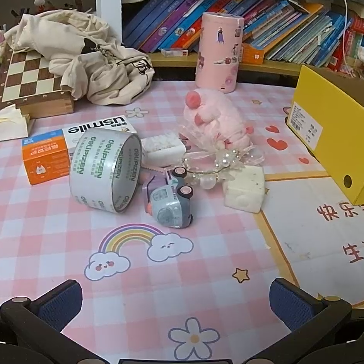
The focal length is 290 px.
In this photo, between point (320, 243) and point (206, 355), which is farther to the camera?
point (320, 243)

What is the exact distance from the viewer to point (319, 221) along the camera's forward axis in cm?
31.5

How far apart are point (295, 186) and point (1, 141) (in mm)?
450

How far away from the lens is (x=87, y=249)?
0.864 ft

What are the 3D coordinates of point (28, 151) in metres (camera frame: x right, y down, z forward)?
(-0.185, -0.041, 0.315)

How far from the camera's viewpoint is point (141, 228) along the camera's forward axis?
0.29 metres

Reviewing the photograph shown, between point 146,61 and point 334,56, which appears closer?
point 146,61

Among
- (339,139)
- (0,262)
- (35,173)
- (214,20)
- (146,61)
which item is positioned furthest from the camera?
(146,61)

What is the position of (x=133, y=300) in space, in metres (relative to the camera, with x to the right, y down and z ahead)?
(-0.041, 0.099, 0.227)

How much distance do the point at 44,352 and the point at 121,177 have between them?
0.23 meters

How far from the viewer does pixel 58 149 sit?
0.32 metres

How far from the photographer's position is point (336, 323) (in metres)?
0.07

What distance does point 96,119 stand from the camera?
46.0 cm

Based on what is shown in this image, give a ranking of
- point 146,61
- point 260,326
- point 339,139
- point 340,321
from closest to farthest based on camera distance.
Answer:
point 340,321
point 260,326
point 339,139
point 146,61

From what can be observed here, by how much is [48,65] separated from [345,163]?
50.6 cm

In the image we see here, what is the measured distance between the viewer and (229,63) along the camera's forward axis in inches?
20.98

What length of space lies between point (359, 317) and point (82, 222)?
0.886 ft

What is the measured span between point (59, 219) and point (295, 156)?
0.34 metres

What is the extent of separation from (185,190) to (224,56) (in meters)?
0.36

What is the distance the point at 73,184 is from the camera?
25.9cm

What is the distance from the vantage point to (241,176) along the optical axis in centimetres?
31.9

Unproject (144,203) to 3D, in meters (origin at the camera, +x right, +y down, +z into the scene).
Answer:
(-0.039, 0.023, 0.298)

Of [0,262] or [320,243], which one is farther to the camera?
[320,243]
